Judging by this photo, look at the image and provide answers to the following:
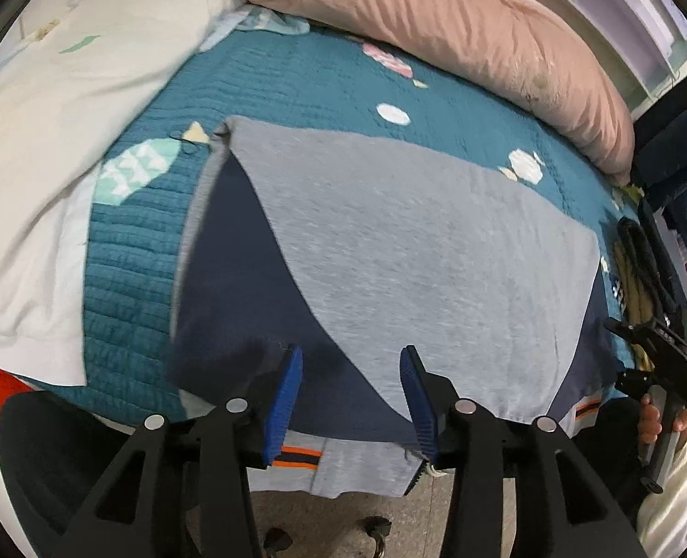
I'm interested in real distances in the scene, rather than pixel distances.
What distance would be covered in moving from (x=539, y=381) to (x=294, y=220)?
0.243 metres

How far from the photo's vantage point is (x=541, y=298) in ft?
0.727

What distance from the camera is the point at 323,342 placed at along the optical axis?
6.37 inches

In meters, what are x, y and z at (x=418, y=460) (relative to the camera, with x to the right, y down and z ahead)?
(0.050, 0.124, 0.160)

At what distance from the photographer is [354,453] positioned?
14.8 cm

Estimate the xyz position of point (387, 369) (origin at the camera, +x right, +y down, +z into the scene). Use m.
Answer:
(0.026, 0.055, 0.164)

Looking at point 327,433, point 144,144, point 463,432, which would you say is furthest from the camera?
point 144,144

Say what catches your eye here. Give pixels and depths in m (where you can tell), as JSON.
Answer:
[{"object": "white blanket", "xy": [50, 122]}, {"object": "teal quilt", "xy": [133, 279], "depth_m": 0.156}, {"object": "pink duvet", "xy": [466, 43]}]

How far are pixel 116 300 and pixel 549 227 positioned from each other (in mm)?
409

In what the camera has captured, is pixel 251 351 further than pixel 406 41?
No

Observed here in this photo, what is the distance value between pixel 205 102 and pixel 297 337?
259 millimetres

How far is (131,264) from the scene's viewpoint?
159 millimetres

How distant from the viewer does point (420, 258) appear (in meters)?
0.197

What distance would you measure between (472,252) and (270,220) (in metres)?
0.155

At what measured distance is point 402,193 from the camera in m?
0.212

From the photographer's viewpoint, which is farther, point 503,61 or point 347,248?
point 503,61

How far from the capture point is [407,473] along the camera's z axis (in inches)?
6.19

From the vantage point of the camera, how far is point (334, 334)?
0.542ft
